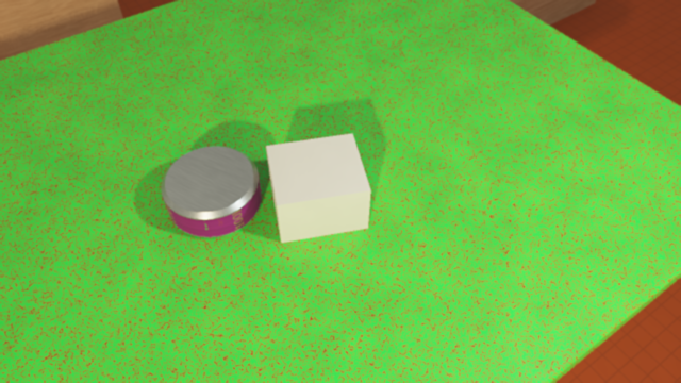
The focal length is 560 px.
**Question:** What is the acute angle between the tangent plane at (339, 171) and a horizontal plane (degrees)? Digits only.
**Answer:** 0

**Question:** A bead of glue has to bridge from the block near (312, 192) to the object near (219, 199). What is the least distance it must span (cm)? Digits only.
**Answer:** 1.0

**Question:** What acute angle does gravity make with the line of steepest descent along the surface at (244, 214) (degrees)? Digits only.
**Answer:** 0

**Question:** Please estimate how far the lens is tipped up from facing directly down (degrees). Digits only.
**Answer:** 40

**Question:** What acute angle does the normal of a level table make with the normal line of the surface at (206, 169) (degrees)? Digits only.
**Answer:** 0

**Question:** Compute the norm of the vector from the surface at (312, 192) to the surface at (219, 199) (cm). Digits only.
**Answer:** 8.1

